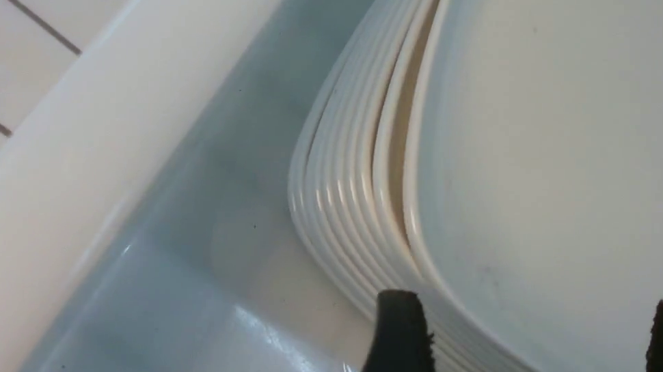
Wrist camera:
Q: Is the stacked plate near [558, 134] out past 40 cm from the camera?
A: no
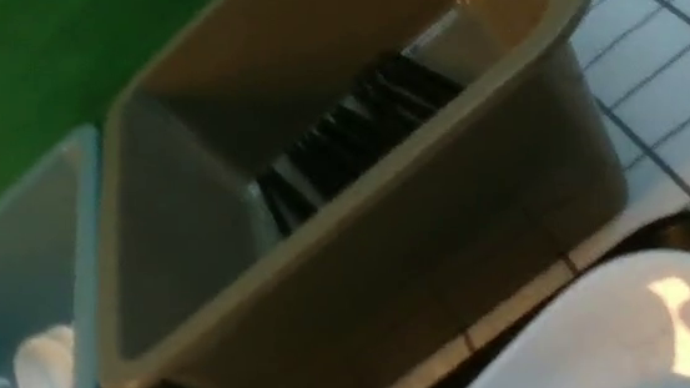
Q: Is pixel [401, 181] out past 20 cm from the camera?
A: yes
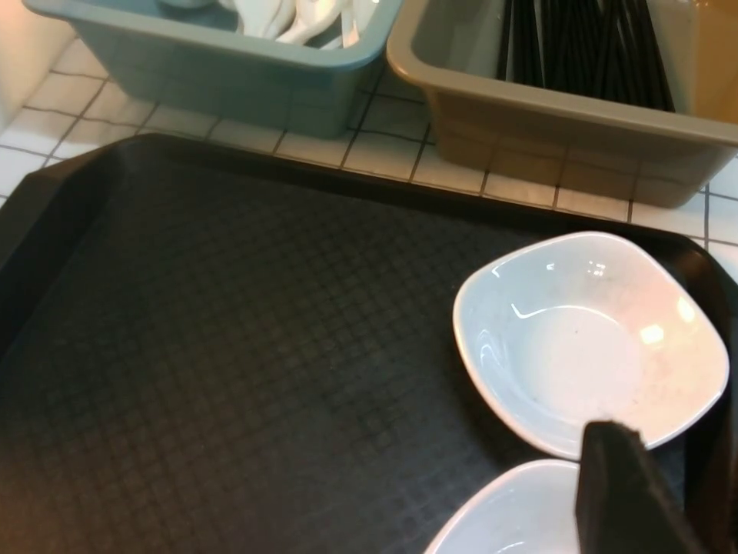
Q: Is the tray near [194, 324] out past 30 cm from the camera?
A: yes
